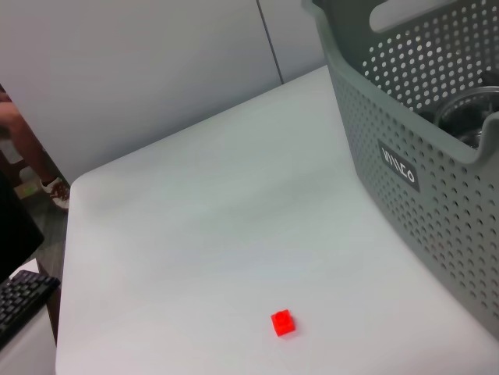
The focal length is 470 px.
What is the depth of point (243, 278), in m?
0.455
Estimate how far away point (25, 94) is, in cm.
70.2
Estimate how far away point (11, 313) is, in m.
0.851
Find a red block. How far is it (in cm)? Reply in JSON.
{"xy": [283, 322], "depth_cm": 38.9}
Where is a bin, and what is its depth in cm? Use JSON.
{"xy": [421, 155], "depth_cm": 29.9}
